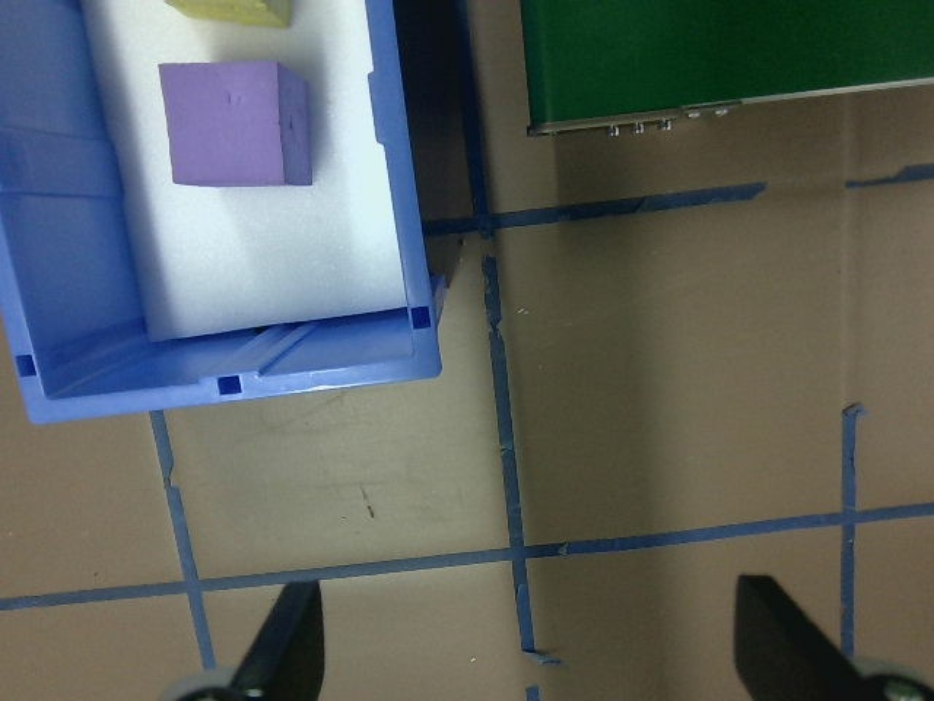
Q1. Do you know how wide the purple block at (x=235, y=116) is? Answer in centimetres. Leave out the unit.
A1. 7.3

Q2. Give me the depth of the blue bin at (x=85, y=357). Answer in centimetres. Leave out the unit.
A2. 35.8

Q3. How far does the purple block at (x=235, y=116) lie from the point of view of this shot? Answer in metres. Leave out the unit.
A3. 0.342

